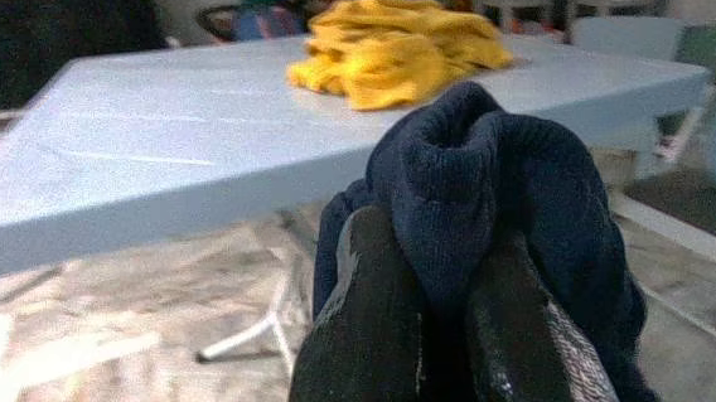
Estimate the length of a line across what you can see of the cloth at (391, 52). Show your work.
Actual size ~ 25.8 cm
Opposite edges: (309, 52), (508, 52)
Size in the image = 508 - 309 = 199 px
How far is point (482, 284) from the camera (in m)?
0.07
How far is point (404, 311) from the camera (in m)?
0.07
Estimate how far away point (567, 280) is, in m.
0.10
